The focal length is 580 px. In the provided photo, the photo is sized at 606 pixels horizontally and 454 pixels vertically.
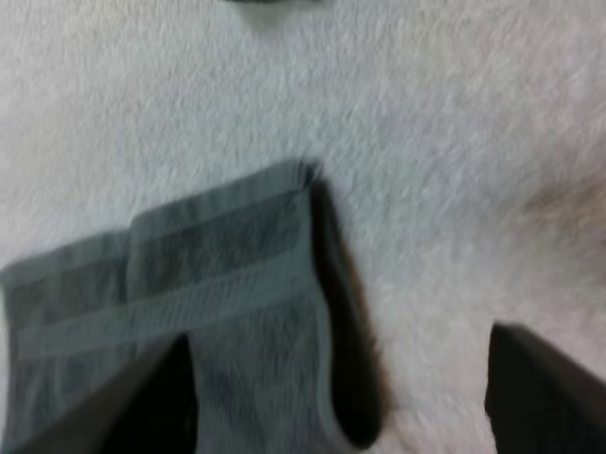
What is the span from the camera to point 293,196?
0.30 meters

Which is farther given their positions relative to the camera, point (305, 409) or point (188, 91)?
point (188, 91)

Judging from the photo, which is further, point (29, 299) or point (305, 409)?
point (29, 299)

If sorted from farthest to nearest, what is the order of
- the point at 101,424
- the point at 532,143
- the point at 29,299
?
the point at 29,299, the point at 532,143, the point at 101,424

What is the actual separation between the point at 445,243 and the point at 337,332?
68mm

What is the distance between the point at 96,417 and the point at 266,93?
0.838 ft

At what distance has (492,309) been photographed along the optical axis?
0.24 metres

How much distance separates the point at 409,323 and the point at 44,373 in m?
0.27

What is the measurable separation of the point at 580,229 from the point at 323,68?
0.15 metres

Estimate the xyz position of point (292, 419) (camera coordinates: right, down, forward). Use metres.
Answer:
(-0.009, 0.092, 0.289)

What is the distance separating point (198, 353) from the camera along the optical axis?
1.058ft

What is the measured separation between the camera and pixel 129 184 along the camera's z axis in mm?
365

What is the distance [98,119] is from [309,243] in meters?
0.18

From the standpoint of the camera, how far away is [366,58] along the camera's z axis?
283 mm

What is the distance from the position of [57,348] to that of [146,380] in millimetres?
344

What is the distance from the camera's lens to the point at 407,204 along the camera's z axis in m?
0.27

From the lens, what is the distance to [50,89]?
0.41 m

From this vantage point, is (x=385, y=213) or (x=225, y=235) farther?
(x=225, y=235)

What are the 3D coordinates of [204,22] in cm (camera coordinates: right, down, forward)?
(-6.1, -12.5, 33.9)

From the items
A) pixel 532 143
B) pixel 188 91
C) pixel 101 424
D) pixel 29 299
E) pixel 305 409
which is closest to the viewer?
pixel 101 424

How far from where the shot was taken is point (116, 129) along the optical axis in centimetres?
37.3

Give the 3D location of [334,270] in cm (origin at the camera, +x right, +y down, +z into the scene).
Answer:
(1.2, 1.7, 28.3)

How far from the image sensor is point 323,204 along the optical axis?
29.0cm
